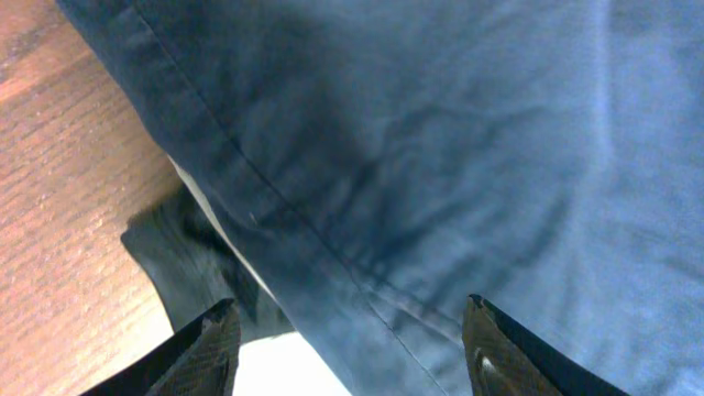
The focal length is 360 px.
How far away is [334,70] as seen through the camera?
0.135 meters

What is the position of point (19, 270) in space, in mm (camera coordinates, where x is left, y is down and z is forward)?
(125, 28, 134)

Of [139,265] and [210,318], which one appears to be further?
[139,265]

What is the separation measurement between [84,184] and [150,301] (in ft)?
0.175

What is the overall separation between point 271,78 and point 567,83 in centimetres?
12.7

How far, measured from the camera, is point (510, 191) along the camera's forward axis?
0.153 metres

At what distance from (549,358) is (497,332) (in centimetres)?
1.3

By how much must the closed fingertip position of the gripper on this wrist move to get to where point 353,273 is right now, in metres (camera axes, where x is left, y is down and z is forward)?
(-0.002, -0.008, 0.032)

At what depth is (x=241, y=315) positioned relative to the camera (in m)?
0.148

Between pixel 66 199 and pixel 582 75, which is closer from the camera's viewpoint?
pixel 66 199

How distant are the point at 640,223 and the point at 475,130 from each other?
93mm

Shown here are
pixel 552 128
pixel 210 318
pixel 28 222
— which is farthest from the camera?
pixel 552 128

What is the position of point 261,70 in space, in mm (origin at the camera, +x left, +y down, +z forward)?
(32, -46, 130)

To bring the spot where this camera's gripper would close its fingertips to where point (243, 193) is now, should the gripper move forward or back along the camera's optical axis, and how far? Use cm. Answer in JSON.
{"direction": "forward", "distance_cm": 3.2}

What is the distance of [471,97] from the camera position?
0.493 feet

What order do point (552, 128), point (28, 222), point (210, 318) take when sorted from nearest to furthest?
point (210, 318)
point (28, 222)
point (552, 128)

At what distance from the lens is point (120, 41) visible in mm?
126

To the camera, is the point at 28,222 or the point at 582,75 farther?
the point at 582,75

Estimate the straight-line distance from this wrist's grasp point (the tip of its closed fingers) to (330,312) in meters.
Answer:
0.030

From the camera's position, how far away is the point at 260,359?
153 mm

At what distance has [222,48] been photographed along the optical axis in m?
0.131

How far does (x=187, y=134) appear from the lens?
12.5cm

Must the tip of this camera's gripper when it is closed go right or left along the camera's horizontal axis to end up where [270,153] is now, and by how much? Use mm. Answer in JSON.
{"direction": "left", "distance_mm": 28}

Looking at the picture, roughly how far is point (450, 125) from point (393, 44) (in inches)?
1.59

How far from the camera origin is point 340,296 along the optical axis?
12.5 cm

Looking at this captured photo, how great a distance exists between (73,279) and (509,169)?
0.602 feet

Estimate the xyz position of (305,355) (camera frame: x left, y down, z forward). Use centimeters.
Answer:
(1.9, 7.0, 15.7)
